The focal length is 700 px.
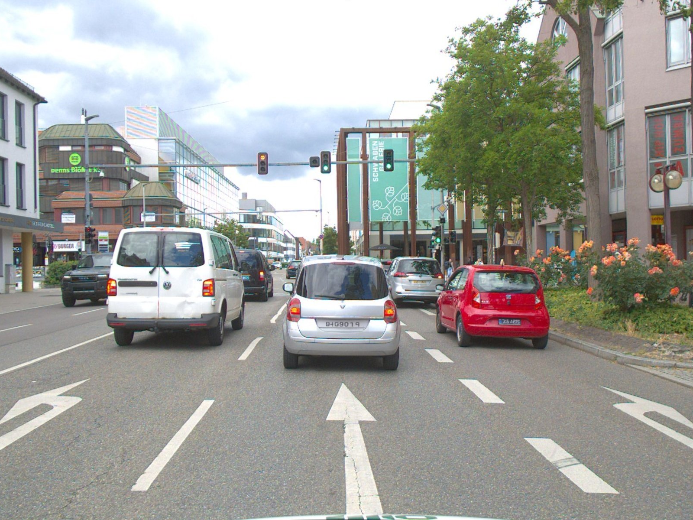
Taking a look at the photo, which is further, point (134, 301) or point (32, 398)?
point (134, 301)

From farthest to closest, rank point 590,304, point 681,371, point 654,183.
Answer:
point 654,183 → point 590,304 → point 681,371

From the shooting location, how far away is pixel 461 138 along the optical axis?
75.6 ft

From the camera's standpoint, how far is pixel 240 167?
1347 inches

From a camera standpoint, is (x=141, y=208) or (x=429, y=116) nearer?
(x=429, y=116)

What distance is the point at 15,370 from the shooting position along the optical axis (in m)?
9.53

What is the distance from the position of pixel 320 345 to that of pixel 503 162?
13283 millimetres

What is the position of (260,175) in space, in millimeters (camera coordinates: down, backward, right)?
(-3900, -33888, -4162)

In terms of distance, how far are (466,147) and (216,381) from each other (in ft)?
52.0

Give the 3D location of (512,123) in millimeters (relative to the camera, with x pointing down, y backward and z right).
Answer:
(-4420, -23794, 5645)

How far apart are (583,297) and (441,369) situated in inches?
369

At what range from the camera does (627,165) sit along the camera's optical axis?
2947 cm

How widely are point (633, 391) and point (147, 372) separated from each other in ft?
20.4

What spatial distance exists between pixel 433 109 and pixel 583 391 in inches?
938

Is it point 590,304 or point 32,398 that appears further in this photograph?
point 590,304

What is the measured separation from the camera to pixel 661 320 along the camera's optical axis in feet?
44.5

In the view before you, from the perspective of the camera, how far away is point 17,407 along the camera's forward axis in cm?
710

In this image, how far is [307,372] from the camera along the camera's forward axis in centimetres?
949

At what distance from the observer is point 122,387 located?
27.4 ft

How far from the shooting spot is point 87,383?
28.1 feet

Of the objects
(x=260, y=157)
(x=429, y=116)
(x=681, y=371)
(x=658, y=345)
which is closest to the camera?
(x=681, y=371)

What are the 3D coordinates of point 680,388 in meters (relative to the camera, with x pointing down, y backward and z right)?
(1.55, -8.82, 4.20)

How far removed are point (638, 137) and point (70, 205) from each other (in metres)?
58.8
